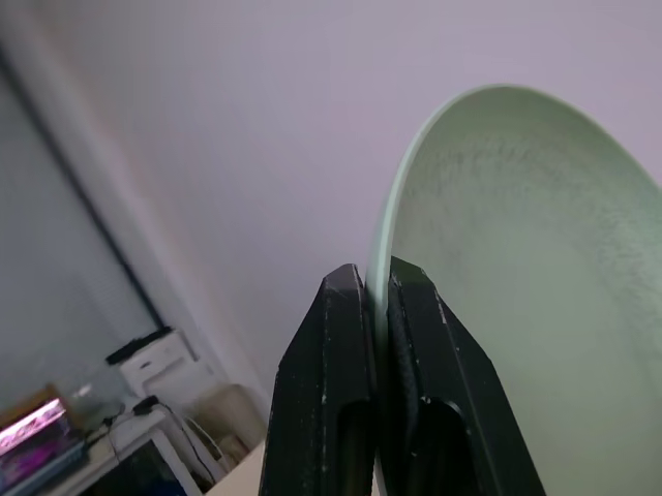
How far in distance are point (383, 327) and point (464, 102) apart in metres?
0.093

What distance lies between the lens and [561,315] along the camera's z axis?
0.496 ft

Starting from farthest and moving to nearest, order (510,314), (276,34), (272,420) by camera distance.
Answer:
1. (276,34)
2. (510,314)
3. (272,420)

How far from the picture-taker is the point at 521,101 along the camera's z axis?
0.153 metres

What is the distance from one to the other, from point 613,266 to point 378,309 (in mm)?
153

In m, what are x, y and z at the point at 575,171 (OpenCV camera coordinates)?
(0.106, -0.033, 0.173)

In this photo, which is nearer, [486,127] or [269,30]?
[486,127]

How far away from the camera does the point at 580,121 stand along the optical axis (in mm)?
169

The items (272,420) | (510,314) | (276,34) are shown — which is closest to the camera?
(272,420)

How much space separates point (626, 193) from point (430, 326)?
6.58 inches

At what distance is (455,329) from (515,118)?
0.389 feet

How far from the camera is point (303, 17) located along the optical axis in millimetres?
779

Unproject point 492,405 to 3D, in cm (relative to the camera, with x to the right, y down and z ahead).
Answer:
(2.5, 2.4, 6.1)

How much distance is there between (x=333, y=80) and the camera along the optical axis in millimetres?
791

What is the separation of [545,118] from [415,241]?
0.293 feet

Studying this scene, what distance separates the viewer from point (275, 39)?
2.688ft

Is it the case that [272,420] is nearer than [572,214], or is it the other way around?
[272,420]

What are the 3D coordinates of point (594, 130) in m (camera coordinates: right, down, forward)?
(0.115, -0.050, 0.173)

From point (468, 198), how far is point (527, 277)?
0.123ft

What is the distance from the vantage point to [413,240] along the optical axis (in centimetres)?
11.9

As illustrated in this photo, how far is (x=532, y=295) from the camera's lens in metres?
0.146

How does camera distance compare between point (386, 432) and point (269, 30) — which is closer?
point (386, 432)

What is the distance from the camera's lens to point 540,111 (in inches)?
6.25
